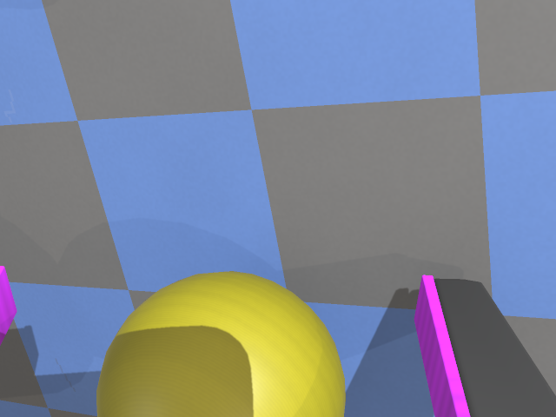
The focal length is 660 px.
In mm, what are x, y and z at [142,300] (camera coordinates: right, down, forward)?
(-28, 19, 135)

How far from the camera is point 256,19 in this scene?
0.100 m

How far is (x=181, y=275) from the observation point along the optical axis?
128mm

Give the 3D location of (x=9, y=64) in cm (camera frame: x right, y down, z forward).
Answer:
(-4.9, -2.6, 12.3)

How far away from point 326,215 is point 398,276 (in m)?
0.016

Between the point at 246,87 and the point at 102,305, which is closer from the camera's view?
the point at 246,87

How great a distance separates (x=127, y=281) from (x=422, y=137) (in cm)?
6.9

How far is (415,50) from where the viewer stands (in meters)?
0.092

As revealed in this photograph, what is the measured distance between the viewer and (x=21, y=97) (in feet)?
0.410

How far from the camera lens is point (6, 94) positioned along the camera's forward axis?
0.413 feet

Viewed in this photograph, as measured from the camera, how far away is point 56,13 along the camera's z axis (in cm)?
11.4

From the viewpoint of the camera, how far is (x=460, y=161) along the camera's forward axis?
3.78 inches

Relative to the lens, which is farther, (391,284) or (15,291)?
(15,291)

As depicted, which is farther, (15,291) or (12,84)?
(15,291)

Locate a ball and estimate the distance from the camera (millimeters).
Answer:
[221,354], 91 millimeters

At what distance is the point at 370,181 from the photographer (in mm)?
103

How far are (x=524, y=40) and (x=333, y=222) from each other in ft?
0.134
